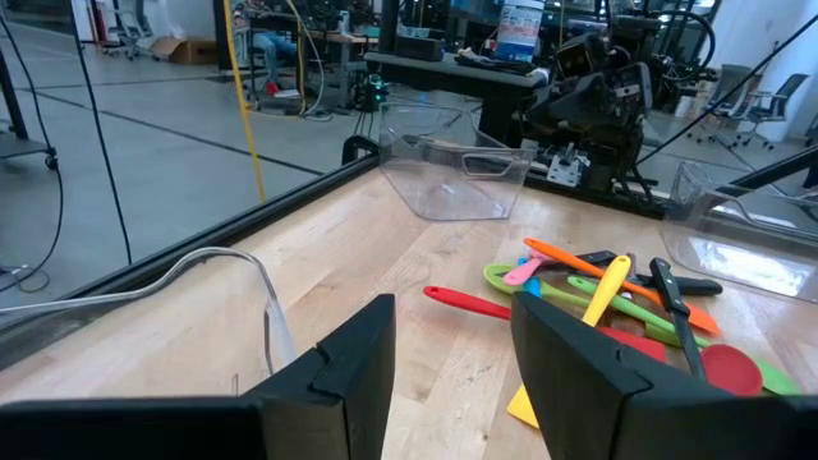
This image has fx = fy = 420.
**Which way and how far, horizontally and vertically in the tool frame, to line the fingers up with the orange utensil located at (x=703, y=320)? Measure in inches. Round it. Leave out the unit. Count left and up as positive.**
(-11, -7)

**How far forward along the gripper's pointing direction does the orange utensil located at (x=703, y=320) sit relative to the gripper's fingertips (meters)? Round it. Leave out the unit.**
0.27

